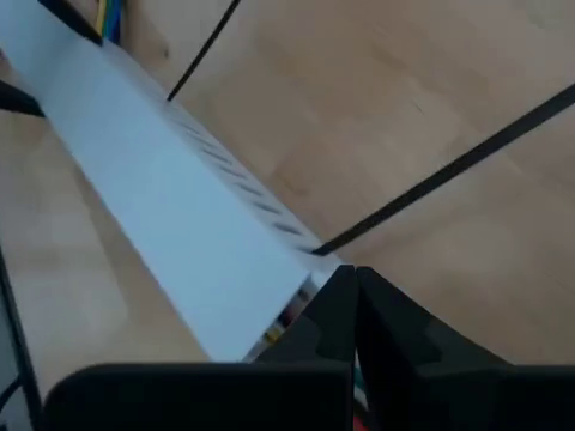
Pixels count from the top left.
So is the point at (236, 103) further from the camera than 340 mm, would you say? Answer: No
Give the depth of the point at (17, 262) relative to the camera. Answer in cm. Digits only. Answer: 35.1
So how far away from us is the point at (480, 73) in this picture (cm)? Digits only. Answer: 15.6
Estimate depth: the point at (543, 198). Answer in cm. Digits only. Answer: 13.6
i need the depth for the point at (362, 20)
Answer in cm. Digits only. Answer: 19.1
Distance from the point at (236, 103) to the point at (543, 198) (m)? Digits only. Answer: 0.167
